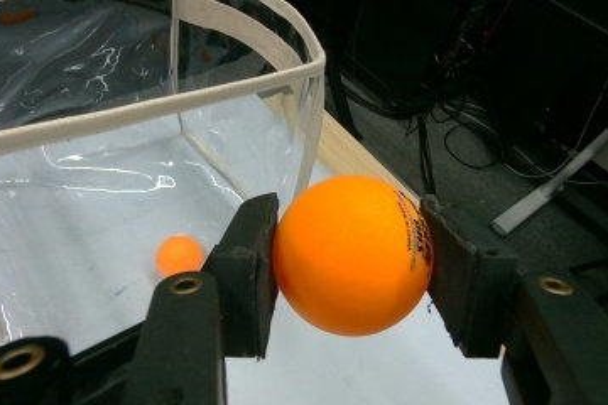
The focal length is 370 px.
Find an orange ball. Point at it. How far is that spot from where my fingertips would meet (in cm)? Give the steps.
Where the fingertips would meet: at (347, 223), depth ≈ 11.2 cm
Orange ball: at (181, 255), depth ≈ 31.8 cm
Forward = object depth - fingertip depth = 31.8 - 11.2 = 20.6 cm
Right of the fingertips ≈ -12.8 cm
Down from the fingertips ≈ 4.0 cm
Straight-line distance = √(forward² + right² + down²) = √(20.6² + (-12.8)² + 4.0²) = 24.6 cm
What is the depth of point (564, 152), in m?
1.680
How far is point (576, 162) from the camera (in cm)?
135.4
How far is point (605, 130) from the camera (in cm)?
124.0
